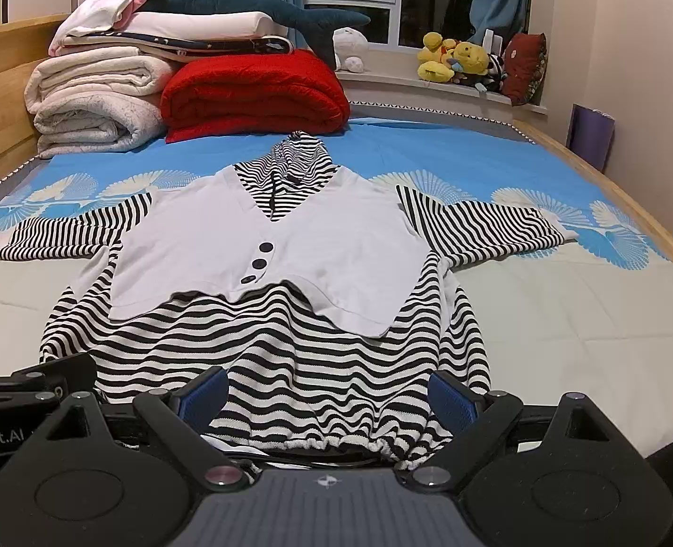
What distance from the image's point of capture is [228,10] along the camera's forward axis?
93.5cm

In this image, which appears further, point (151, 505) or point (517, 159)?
point (517, 159)

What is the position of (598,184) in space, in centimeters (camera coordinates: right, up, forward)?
(84.9, 29.9, 88.5)

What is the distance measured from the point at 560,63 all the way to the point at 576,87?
13.6 centimetres

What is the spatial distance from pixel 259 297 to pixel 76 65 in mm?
1223

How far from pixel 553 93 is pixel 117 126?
181.1cm

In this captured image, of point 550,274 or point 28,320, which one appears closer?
point 28,320

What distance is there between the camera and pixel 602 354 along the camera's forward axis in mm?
372

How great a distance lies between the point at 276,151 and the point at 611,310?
0.801m

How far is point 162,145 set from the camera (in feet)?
3.204

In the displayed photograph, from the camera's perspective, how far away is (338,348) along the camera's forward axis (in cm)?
37.3

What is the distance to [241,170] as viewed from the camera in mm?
732

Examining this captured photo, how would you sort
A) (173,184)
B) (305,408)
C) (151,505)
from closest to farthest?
(151,505)
(305,408)
(173,184)

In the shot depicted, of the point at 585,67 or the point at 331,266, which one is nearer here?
the point at 331,266

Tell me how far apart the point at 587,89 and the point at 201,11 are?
1.677 meters

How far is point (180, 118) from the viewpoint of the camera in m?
0.978

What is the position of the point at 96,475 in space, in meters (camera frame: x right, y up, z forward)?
(-0.044, -0.037, 0.045)

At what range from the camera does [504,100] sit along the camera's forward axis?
4.510ft

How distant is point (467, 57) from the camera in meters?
1.342

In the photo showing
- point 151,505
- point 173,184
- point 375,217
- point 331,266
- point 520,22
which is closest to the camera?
point 151,505

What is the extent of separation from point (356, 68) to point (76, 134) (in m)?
1.182

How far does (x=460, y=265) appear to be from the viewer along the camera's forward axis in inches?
20.40

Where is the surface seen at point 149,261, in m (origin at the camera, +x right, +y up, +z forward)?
(-0.285, 0.021, 0.487)
